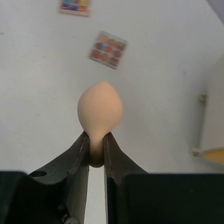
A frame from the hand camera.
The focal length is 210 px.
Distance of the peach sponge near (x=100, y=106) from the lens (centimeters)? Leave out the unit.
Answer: 14
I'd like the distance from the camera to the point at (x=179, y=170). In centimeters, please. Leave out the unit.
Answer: 41
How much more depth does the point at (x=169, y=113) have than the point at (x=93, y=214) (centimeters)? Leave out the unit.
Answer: 7
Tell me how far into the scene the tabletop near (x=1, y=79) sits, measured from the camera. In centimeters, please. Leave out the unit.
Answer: 41
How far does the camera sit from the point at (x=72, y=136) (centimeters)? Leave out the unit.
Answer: 40
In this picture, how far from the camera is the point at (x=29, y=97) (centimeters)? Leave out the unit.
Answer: 40
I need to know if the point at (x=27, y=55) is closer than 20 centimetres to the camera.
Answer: No.
